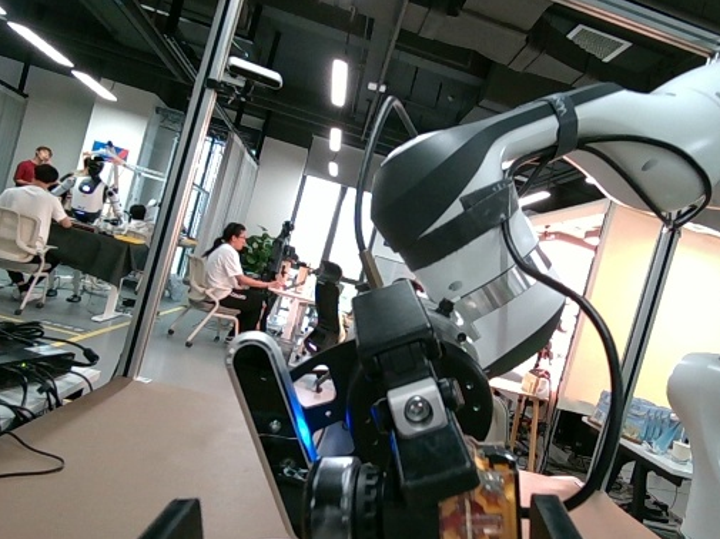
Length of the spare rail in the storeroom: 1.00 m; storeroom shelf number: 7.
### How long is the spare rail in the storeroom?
1.00 m

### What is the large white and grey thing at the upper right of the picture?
A robot arm

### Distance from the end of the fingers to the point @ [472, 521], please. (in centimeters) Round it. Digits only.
7

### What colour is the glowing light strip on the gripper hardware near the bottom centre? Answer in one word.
Blue

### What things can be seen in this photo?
A robot arm, black cables, people sitting on chairs, tables, a green plant, ceiling lights and a metal frame.

